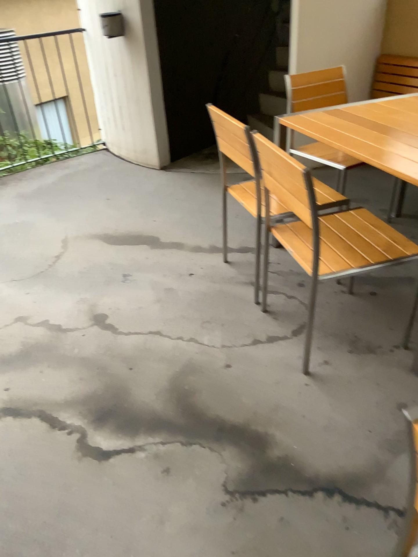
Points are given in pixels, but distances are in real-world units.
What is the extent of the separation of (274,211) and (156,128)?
6.98ft

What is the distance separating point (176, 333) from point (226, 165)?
96 centimetres

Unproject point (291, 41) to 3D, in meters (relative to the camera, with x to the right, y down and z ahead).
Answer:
(0.58, -1.59, 3.18)

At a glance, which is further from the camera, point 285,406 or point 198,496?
point 285,406

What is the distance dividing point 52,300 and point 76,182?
1.64 meters

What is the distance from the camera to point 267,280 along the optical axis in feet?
7.64

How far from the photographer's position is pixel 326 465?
148cm

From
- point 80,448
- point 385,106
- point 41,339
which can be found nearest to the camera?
point 80,448

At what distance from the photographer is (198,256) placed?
8.71 feet

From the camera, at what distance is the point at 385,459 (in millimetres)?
1490

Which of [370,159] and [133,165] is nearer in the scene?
[370,159]

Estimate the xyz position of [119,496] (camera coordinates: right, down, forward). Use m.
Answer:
(-0.27, 0.69, 1.43)

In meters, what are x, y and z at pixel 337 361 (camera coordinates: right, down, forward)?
(0.53, 0.36, 1.88)

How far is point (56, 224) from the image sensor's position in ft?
10.3

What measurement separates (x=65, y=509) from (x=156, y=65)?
3.17m

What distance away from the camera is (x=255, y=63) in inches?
172

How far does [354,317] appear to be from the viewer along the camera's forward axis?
6.90ft

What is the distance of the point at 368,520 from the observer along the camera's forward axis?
1335 mm

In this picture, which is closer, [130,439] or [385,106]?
[130,439]

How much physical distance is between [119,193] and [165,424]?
2.23 metres

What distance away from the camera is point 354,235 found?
186 cm

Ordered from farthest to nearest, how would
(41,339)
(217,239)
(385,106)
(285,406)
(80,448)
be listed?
1. (217,239)
2. (385,106)
3. (41,339)
4. (285,406)
5. (80,448)

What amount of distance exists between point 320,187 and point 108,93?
2908 millimetres
